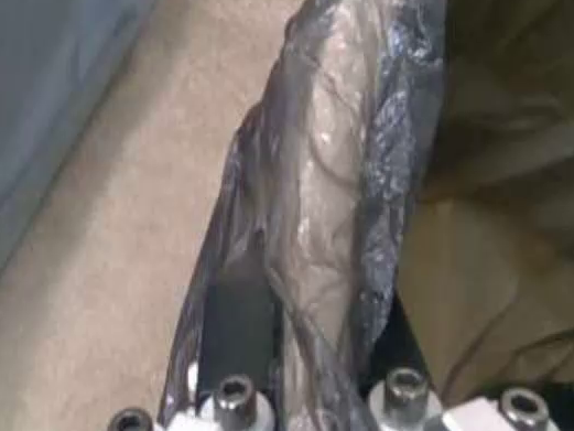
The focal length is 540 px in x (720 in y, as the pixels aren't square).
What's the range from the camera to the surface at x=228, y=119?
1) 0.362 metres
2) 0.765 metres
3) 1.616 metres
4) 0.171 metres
2
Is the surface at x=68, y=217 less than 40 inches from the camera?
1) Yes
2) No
1
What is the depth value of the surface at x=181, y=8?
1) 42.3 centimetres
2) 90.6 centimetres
2
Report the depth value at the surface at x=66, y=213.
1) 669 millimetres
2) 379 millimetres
1
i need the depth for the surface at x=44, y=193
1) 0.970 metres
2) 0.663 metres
2
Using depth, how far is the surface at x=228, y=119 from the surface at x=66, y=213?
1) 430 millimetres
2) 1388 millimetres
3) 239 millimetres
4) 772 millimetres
3
